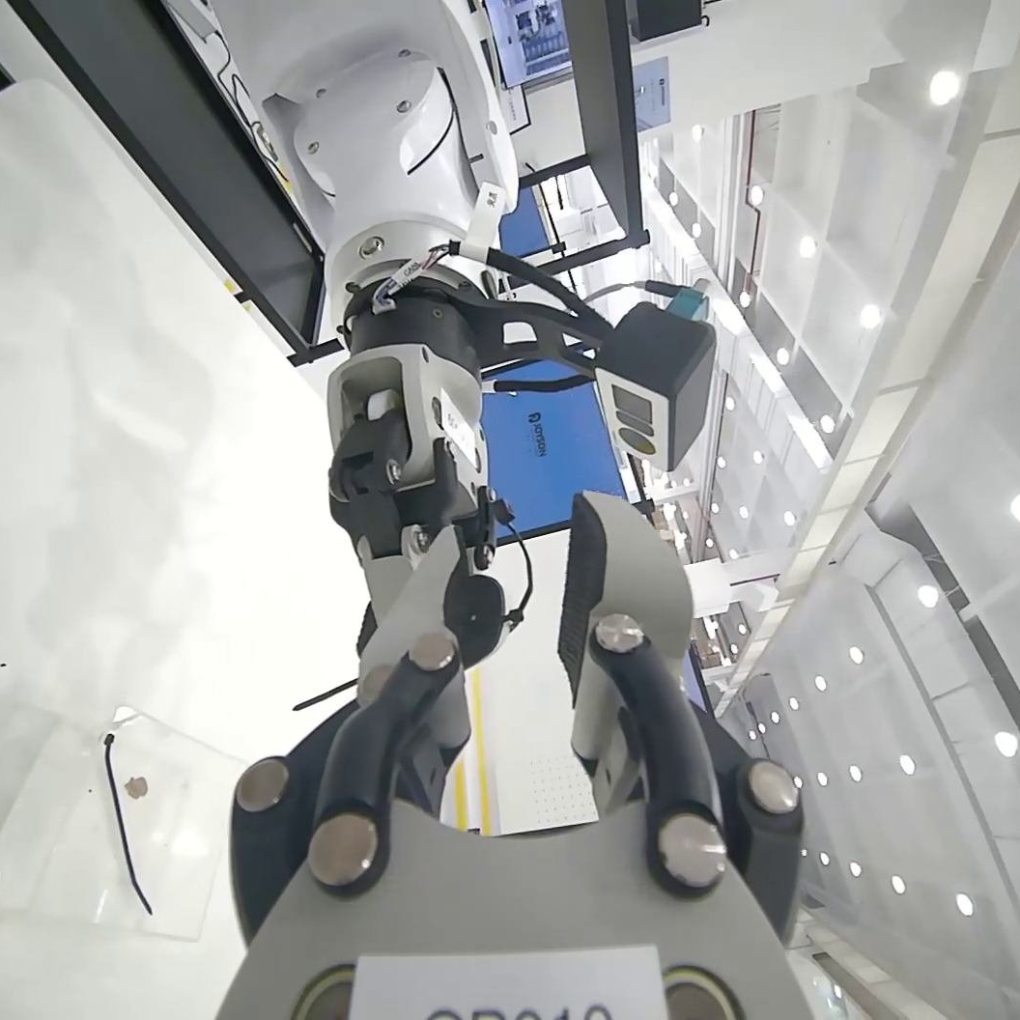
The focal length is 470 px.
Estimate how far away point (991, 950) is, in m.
3.19
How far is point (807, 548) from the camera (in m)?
4.30
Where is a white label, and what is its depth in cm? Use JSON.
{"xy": [584, 982], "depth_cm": 4.8}
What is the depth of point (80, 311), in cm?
28.0
